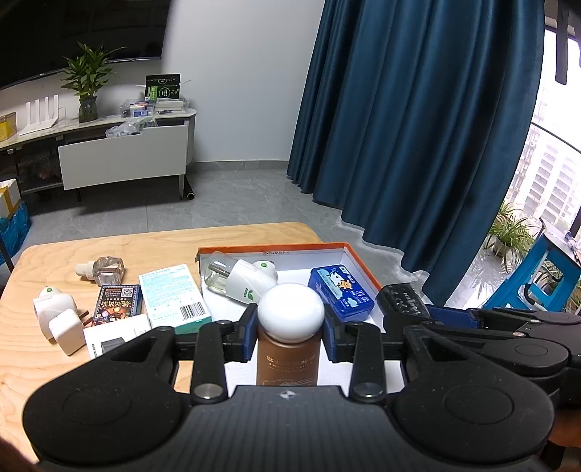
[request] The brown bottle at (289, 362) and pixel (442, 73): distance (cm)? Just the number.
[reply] 114.6
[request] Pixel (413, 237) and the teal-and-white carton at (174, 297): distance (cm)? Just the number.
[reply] 104.8
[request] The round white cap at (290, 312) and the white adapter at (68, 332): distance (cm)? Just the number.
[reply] 26.4
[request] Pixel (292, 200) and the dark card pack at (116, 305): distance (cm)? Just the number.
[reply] 131.8
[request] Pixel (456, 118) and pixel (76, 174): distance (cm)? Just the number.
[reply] 156.3
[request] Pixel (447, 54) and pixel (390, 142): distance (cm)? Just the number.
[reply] 49.9
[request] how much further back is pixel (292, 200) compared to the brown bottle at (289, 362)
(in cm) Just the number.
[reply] 140.4
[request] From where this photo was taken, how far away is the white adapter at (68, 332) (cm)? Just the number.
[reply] 20.9
